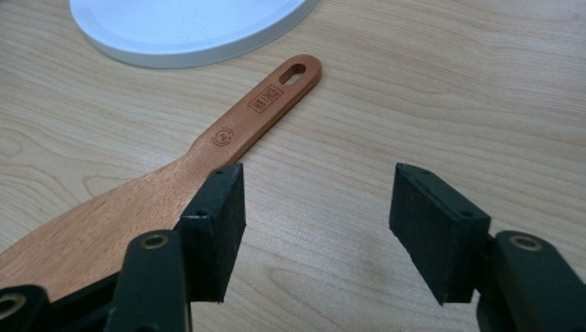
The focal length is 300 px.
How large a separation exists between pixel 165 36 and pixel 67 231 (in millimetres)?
135

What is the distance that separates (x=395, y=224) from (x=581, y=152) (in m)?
0.125

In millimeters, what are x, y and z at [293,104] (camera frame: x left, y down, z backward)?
(-1, -36, -174)

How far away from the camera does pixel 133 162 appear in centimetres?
17.0

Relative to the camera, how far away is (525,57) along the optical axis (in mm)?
181

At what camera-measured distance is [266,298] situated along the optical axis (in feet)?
0.427

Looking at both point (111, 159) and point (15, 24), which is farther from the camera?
point (15, 24)

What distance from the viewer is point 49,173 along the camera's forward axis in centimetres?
17.1

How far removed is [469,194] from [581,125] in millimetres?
76

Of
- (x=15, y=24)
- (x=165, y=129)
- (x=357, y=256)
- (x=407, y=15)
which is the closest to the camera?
(x=357, y=256)

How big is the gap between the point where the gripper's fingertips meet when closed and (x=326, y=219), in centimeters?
3.8

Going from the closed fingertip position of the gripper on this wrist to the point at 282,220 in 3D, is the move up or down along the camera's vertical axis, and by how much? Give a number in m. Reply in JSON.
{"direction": "down", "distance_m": 0.020}

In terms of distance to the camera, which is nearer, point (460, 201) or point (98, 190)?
point (460, 201)

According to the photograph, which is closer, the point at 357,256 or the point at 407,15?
the point at 357,256

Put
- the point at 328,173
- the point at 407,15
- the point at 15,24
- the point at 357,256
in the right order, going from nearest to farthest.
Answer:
1. the point at 357,256
2. the point at 328,173
3. the point at 407,15
4. the point at 15,24

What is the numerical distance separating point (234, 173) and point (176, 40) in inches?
5.93

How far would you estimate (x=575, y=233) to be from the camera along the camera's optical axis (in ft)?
0.433

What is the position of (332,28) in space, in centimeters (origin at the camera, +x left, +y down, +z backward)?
(-2.8, -9.5, -20.8)

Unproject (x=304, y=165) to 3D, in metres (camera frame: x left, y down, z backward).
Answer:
(-0.007, 0.000, -0.159)

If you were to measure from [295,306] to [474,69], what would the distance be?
0.169 metres

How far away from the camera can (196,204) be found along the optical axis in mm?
74

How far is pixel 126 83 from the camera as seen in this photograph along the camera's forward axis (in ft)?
0.654

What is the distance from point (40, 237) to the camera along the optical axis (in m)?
0.145

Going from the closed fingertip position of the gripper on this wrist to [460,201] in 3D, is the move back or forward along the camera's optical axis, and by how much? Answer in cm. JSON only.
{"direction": "back", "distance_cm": 3.9}

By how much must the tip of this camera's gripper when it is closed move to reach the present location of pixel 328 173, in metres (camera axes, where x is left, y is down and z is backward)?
(-0.010, -0.003, -0.043)

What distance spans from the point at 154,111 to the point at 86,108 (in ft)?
0.155

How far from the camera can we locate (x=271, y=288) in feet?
0.433
